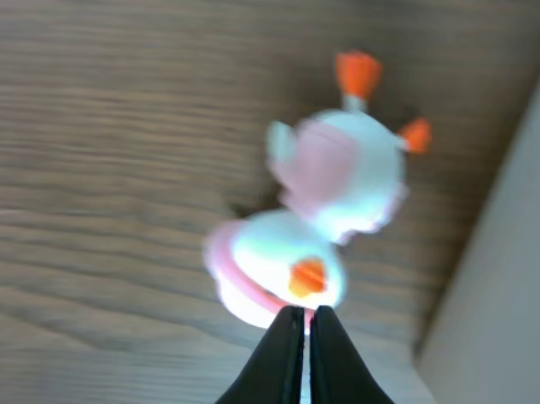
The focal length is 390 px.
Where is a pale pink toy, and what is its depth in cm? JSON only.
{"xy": [336, 159], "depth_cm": 16.1}
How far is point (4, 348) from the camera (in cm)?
20.6
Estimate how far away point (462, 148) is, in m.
0.21
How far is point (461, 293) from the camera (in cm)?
19.5
